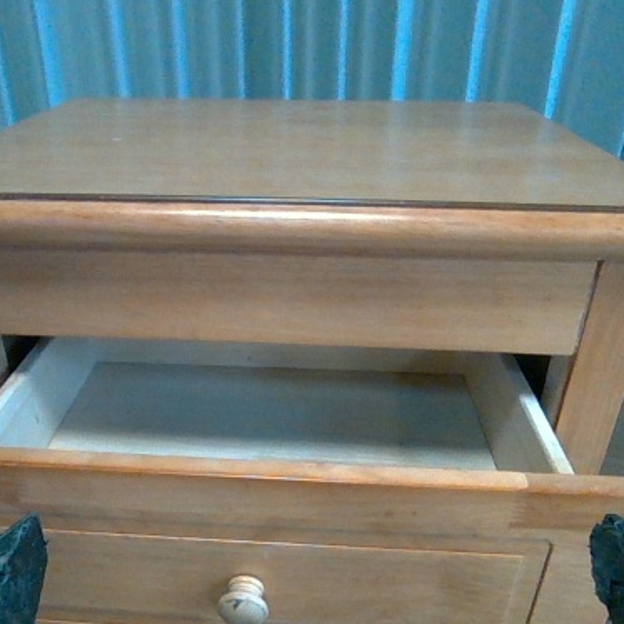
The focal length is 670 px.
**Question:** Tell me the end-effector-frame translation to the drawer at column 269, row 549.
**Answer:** left 0.0 centimetres / down 16.8 centimetres / forward 16.8 centimetres

